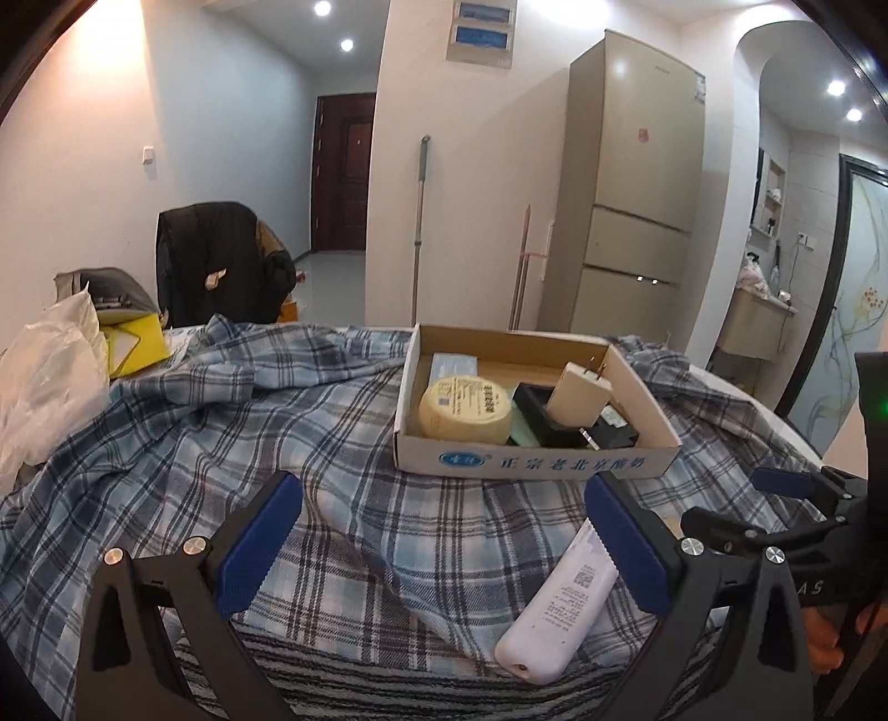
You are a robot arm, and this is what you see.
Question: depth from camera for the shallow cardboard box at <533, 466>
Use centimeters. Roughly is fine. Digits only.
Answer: 24

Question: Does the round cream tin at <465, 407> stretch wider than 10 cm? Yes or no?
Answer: No.

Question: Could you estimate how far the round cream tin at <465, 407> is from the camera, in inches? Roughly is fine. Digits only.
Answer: 10

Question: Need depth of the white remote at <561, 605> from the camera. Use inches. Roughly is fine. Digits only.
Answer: 6

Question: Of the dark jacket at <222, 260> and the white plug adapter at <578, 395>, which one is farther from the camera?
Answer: dark jacket

